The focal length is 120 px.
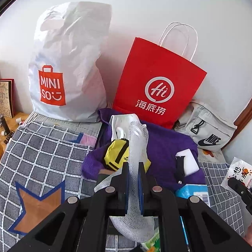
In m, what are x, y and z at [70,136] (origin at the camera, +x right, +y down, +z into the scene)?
(-0.152, 0.027, 0.310)

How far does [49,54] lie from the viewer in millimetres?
180

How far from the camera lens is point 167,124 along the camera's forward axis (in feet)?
1.348

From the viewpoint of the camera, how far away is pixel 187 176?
0.312 m

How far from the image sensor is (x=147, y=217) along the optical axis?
105mm

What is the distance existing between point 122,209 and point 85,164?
196 mm

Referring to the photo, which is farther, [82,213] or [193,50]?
[193,50]

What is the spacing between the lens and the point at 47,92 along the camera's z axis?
0.798 feet

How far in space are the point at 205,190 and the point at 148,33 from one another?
504 mm

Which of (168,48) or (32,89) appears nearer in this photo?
(32,89)

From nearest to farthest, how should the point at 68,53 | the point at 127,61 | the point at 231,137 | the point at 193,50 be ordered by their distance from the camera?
1. the point at 68,53
2. the point at 127,61
3. the point at 193,50
4. the point at 231,137

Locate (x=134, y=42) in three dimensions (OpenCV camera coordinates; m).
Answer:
(0.019, -0.205, 0.246)

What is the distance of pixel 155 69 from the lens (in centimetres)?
28.8

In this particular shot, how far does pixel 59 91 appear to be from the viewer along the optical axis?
24.1cm

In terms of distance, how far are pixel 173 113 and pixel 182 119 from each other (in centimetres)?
7.4

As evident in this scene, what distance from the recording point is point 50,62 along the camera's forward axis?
0.192 metres

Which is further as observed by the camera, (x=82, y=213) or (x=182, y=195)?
(x=182, y=195)

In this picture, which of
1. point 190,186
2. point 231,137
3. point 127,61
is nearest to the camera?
point 190,186

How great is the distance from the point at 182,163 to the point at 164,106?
0.607ft

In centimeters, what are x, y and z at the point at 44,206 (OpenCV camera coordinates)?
(-17.1, 15.9, 16.4)

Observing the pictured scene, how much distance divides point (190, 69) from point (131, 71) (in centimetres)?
16.3

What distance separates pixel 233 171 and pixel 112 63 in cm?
45.2

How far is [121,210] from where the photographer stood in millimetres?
59
